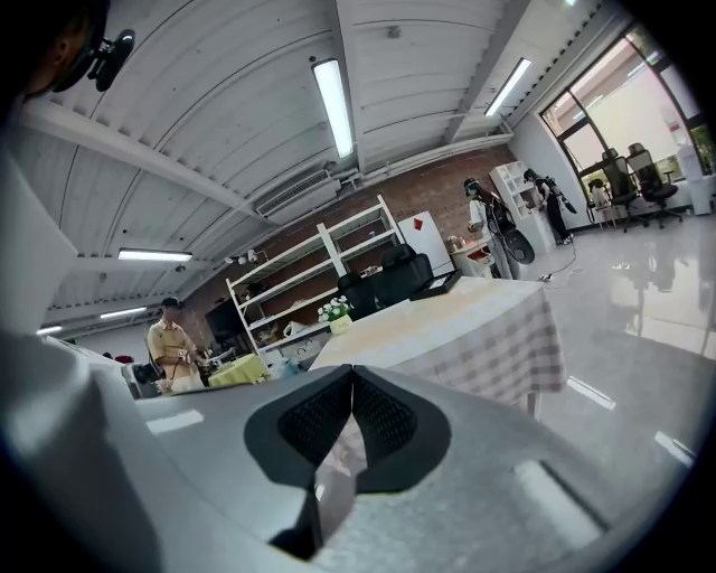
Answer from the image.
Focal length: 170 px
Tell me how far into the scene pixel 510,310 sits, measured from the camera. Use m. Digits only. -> 0.336
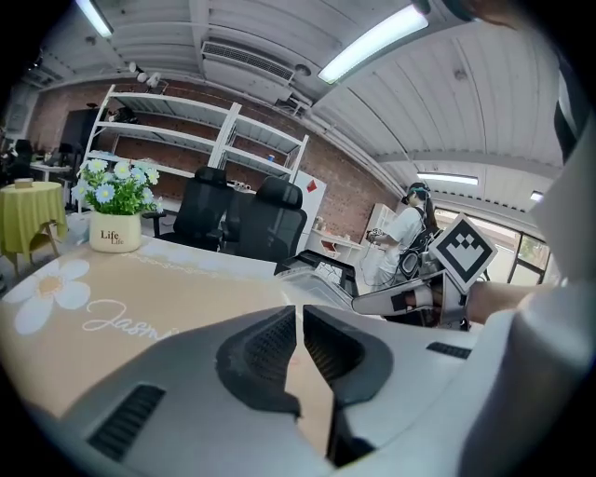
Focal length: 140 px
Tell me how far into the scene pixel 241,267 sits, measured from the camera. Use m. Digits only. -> 0.339
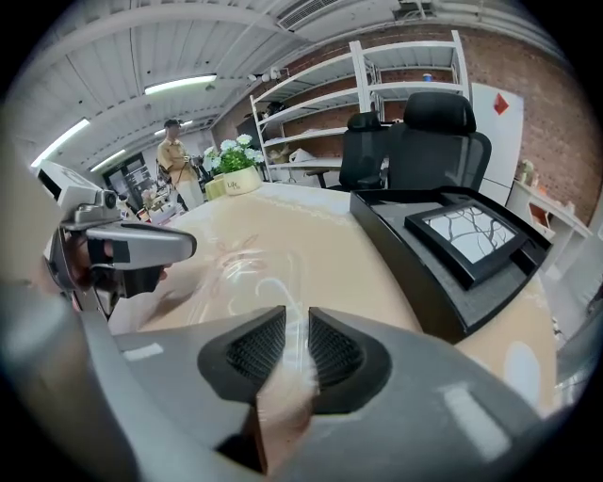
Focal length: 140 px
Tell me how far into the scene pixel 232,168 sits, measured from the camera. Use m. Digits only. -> 0.382
